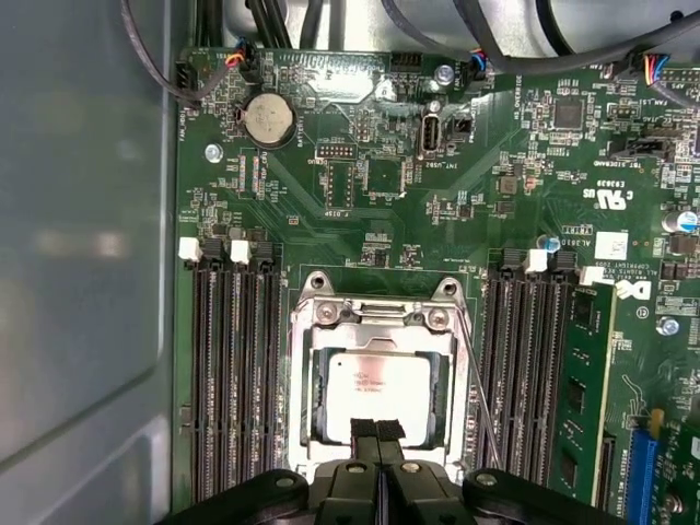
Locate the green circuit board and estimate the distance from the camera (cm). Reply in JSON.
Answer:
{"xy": [361, 185], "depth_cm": 18.1}

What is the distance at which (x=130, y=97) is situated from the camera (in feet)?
0.497

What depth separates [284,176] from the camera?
18.2 cm

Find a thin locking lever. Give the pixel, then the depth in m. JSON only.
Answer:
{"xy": [485, 406], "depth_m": 0.184}

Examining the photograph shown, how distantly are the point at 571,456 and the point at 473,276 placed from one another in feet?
0.264

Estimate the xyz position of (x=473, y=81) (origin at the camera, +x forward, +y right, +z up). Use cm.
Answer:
(17.3, 4.9, 7.5)

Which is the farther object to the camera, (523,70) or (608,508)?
(608,508)

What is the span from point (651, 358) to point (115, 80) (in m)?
0.233

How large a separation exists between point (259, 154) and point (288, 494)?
132 millimetres

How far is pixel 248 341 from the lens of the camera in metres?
0.186

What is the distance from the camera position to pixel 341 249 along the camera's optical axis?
18.3 centimetres

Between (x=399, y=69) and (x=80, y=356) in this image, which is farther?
(x=399, y=69)

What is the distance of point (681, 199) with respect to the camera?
176 mm

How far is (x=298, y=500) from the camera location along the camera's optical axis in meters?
0.097

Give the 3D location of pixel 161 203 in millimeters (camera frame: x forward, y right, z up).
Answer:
(178, -78, 27)

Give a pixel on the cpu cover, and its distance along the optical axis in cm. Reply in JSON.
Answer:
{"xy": [372, 328], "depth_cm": 17.9}

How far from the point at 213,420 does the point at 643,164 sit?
0.212 m

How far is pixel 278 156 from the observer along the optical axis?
18.1 centimetres

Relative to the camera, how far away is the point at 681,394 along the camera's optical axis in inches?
7.19

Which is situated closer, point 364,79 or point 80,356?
point 80,356
